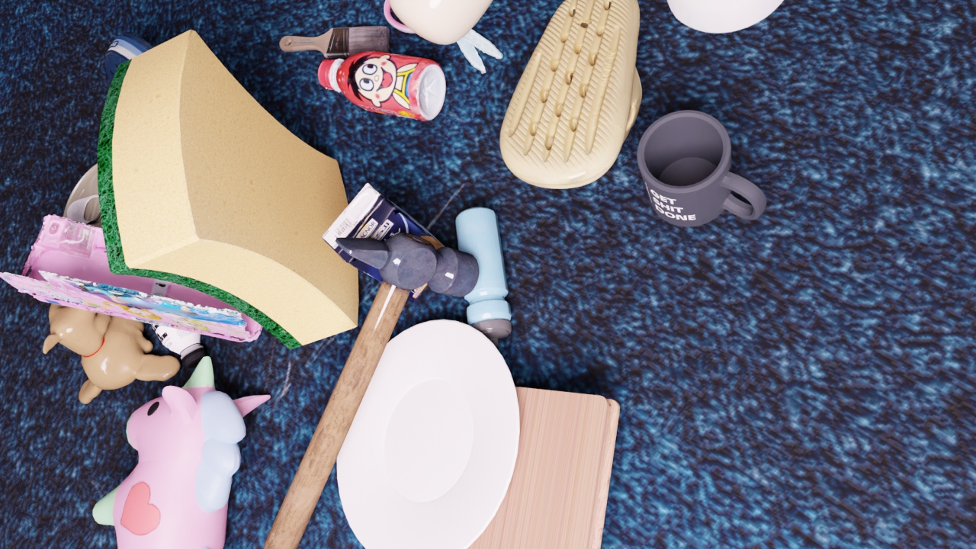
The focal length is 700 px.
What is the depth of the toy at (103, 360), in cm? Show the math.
Edges: (43, 344), (178, 370)
Actual size across the line of sight ≈ 14.5 cm
Apparent size = √((178 − 43)² + (370 − 344)²) = 137 px
Distance from the camera = focal length × actual size / apparent size = 700 × 14.5 / 137 = 74.1 cm
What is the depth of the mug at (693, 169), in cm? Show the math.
Edges: (647, 191), (762, 191)
Actual size across the line of sight ≈ 9.5 cm
Apparent size = 762 − 647 = 115 px
Distance from the camera = focal length × actual size / apparent size = 700 × 9.5 / 115 = 57.8 cm
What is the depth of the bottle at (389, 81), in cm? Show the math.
Edges: (317, 70), (445, 93)
Actual size across the line of sight ≈ 13.6 cm
Apparent size = √((445 − 317)² + (93 − 70)²) = 130 px
Distance from the camera = focal length × actual size / apparent size = 700 × 13.6 / 130 = 73.2 cm
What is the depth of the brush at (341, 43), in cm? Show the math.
Edges: (279, 45), (389, 39)
Actual size across the line of sight ≈ 12.6 cm
Apparent size = √((389 − 279)² + (45 − 39)²) = 110 px
Distance from the camera = focal length × actual size / apparent size = 700 × 12.6 / 110 = 80.2 cm
